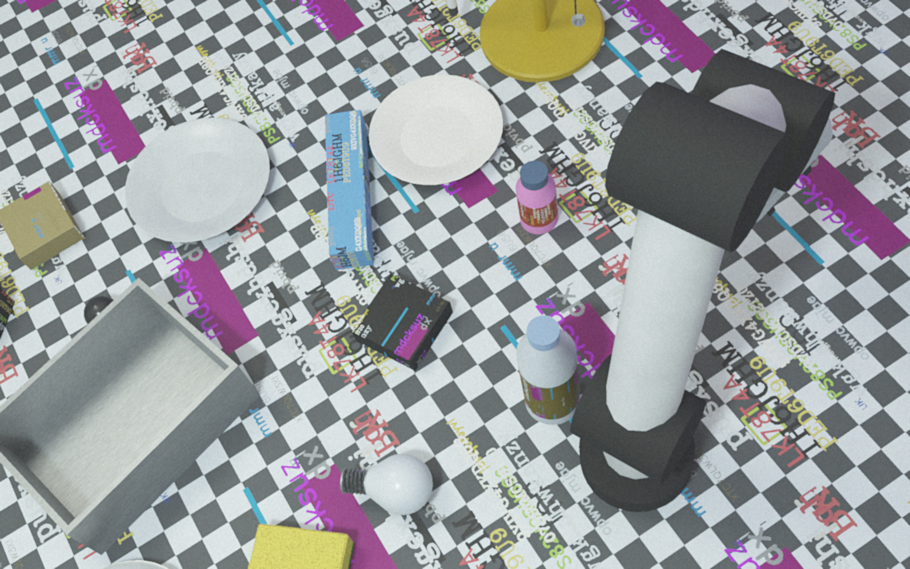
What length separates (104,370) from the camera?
1181mm

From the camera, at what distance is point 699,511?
1.02 meters

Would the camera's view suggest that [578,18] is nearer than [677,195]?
No

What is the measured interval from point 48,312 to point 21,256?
0.07 meters

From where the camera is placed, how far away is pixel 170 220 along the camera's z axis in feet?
4.14

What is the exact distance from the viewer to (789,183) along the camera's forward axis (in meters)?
0.83

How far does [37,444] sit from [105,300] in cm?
17.2

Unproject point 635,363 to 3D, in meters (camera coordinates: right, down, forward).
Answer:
(0.144, 0.063, 0.849)

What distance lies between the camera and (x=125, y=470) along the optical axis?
40.93 inches

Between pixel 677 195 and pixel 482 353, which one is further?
pixel 482 353

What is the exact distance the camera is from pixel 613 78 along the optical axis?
128.5 centimetres

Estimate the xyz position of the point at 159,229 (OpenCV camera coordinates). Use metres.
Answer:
(-0.348, -0.065, 1.248)

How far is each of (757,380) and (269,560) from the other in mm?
518

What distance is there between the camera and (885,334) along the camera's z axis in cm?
108.4

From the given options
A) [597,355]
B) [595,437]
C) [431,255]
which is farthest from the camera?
[431,255]

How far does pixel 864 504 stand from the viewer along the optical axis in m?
1.01

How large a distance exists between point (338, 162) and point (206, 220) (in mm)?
174
